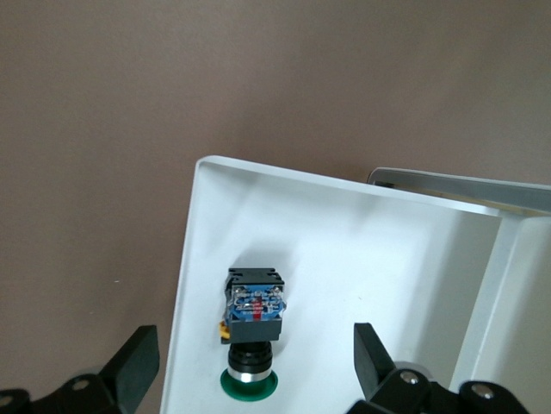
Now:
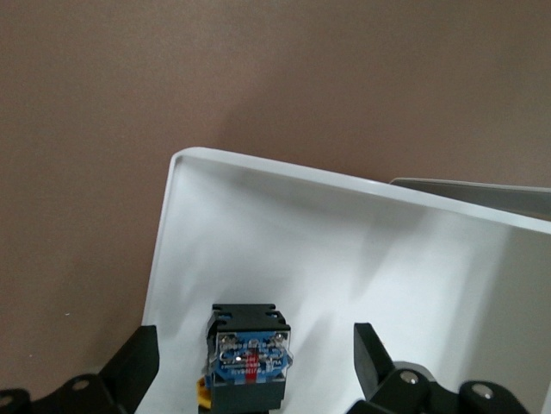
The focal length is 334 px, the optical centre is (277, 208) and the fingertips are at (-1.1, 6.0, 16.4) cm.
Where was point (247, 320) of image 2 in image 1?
[253, 278]
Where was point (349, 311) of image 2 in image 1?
[335, 269]
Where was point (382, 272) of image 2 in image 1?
[362, 242]
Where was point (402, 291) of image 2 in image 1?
[376, 255]
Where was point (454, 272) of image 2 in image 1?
[419, 241]
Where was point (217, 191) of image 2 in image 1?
[233, 187]
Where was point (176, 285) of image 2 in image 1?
[203, 257]
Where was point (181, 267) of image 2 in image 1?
[206, 242]
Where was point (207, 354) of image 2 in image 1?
[226, 302]
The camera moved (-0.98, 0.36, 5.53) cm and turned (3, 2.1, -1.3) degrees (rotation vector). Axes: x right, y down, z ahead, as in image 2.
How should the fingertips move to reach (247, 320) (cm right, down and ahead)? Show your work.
In image 1: (253, 278)
Lens distortion: small
With the camera's turn undone = (253, 278) rotated by (-3, -2.1, 1.3) degrees = (238, 296)
Disparity in y = 296 - 320 = -24 px
Pixels from centre = 296 - 208 = 88 px
Depth = (focal length * move down - pixels from centre * move ahead) / disparity = (334 * 0.36 - 88 * 5.53) / (-24) = (120.24 - 486.64) / (-24) = -366.4 / (-24) = 15.3 cm
Right of the camera = (x - centre x) * depth / focal length = (247 - 277) * 15.3 / 334 = -1.4 cm
Down from the camera = (y - centre y) * depth / focal length = (320 - 208) * 15.3 / 334 = 5.1 cm
Offset = (right, down, depth) - fingertips = (-1.4, 5.1, 15.3) - (-1.1, 6.0, 16.4) = (-0.3, -0.9, -1.1) cm
If I closed now, would that point be between the fingertips? yes
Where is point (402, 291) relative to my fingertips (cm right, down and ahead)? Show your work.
In image 1: (376, 255)
Lens distortion: small
With the camera's turn undone = (376, 255) rotated by (-3, -2.1, 1.3) degrees = (362, 275)
Disparity in x = 362 - 402 = -40 px
Pixels from centre = 362 - 277 = 85 px
Depth = (focal length * move right - pixels from centre * move ahead) / disparity = (334 * (-0.98) - 85 * 5.53) / (-40) = (-327.32 - 470.05) / (-40) = -797.37 / (-40) = 19.9 cm
Right of the camera = (x - centre x) * depth / focal length = (402 - 277) * 19.9 / 334 = 7.4 cm
Down from the camera = (y - centre y) * depth / focal length = (291 - 208) * 19.9 / 334 = 4.9 cm
Offset = (right, down, depth) - fingertips = (7.4, 4.9, 19.9) - (-1.1, 6.0, 16.4) = (8.5, -1.1, 3.5) cm
If I closed now, would that point be between the fingertips? no
